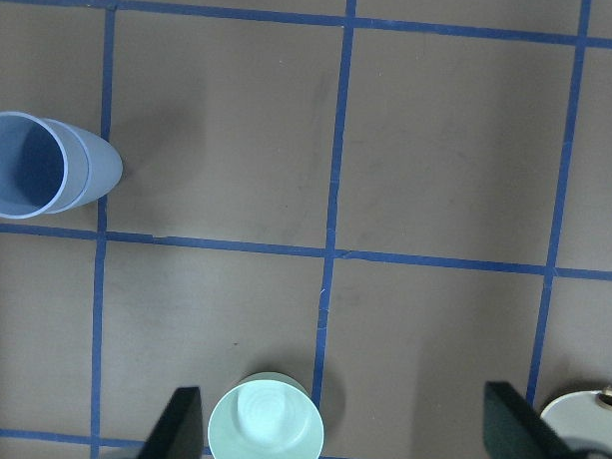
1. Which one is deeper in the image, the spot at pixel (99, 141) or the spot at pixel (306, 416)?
The spot at pixel (306, 416).
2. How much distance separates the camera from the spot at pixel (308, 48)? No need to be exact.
Approximately 47 cm.
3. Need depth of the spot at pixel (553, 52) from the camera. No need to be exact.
Approximately 47 cm.
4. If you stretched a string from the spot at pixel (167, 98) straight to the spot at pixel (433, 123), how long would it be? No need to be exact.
Approximately 28 cm.
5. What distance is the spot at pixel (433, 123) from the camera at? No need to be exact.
Approximately 48 cm.
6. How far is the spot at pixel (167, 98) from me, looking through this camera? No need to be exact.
Approximately 48 cm.
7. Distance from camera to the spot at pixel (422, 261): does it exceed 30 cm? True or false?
True.
